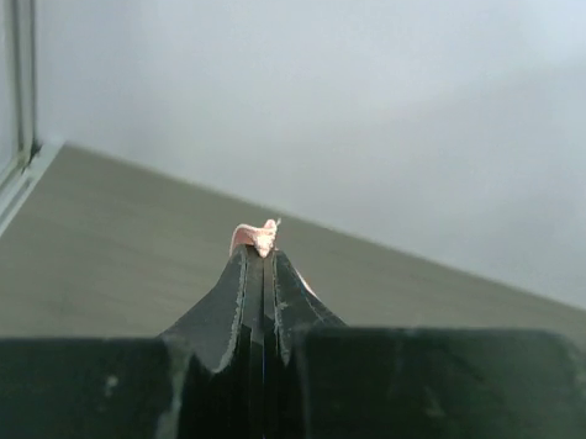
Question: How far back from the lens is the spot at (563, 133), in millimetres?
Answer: 668 millimetres.

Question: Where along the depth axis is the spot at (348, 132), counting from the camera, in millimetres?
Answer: 694 millimetres.

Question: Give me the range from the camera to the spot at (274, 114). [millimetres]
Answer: 684 millimetres.

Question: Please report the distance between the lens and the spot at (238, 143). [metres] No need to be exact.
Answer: 0.73 metres.

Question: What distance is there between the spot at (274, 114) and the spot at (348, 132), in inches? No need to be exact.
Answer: 4 inches.

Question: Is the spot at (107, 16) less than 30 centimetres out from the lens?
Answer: No.

